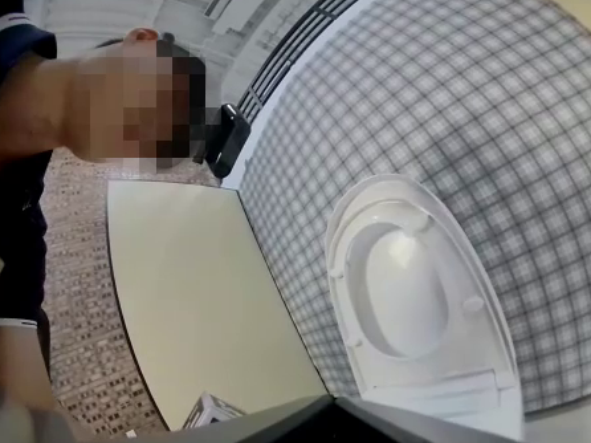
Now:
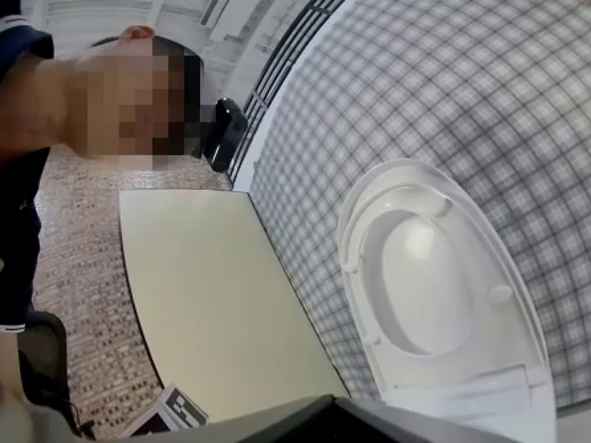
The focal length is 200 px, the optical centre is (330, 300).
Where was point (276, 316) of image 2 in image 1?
[259, 315]
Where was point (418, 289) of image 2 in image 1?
[398, 297]
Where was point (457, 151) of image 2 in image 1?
[444, 168]
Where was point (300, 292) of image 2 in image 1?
[284, 293]
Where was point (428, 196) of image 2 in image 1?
[412, 212]
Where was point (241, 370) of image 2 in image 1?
[224, 369]
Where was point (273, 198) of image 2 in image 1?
[262, 198]
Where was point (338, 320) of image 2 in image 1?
[321, 322]
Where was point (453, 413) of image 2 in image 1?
[428, 412]
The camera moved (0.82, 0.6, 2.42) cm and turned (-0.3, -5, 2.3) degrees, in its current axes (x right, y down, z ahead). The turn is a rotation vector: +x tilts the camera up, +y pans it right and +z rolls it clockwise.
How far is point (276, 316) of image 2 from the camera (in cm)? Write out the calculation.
In image 1: (259, 315)
Lens distortion: small
Corrected for the turn = (259, 315) rotated by (0.3, 5, -2.3) degrees = (279, 316)
Shift in x = 279 - 276 = 3 px, too small to triangulate
Estimated depth ≈ 112.0 cm
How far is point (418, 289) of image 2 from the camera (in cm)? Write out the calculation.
In image 1: (398, 297)
Lens distortion: small
Corrected for the turn = (398, 297) rotated by (0.3, 5, -2.3) degrees = (418, 293)
Shift in y = 293 - 289 = 4 px, too small to triangulate
Estimated depth ≈ 43.6 cm
